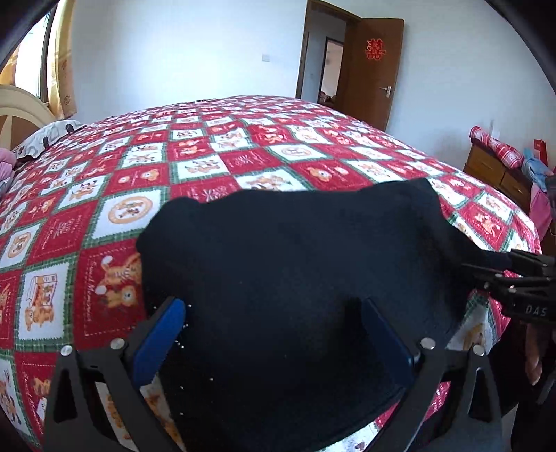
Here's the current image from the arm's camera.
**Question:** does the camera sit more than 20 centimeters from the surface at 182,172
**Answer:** Yes.

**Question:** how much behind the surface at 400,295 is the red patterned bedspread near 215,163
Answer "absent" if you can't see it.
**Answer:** Roughly 20.2 centimeters.

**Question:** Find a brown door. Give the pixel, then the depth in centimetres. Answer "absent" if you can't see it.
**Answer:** 368,70, 186.3 centimeters

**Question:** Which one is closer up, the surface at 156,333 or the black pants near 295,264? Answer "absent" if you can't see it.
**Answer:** The surface at 156,333.

